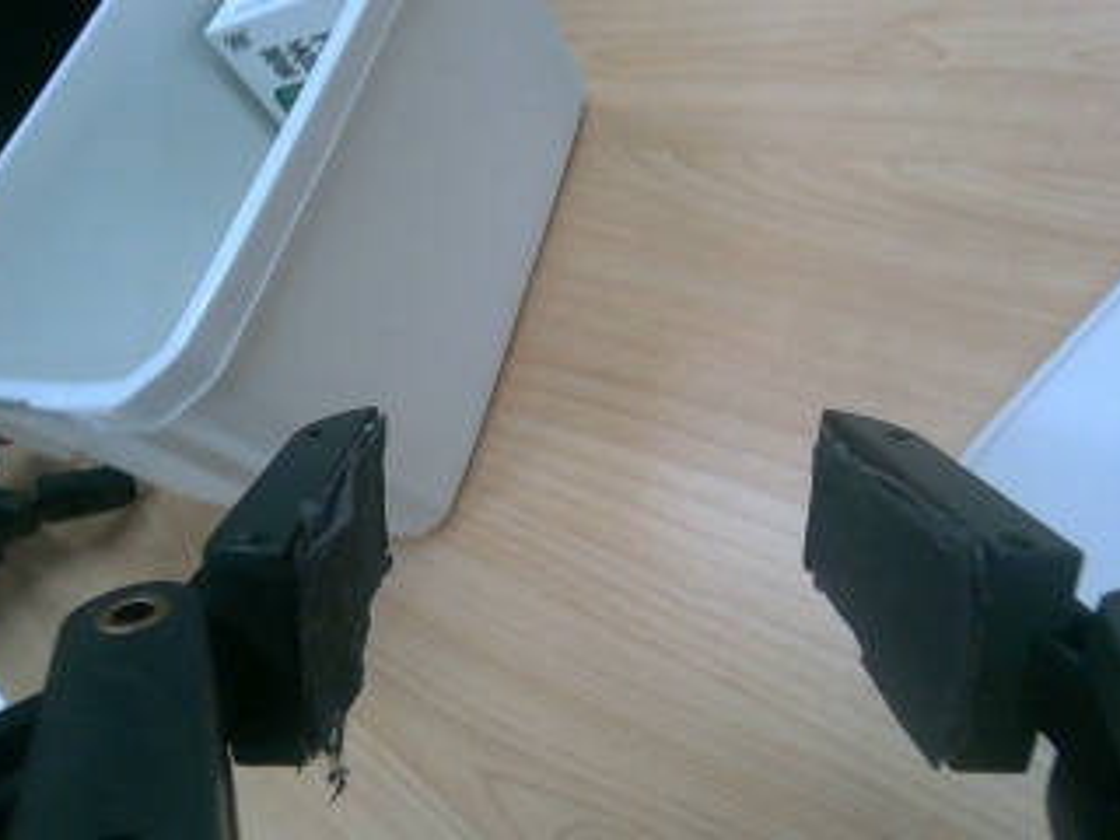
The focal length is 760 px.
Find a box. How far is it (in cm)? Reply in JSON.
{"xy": [215, 271], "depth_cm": 17.2}
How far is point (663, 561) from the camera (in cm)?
23.0
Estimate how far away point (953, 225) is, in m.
0.234
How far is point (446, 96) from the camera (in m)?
0.243
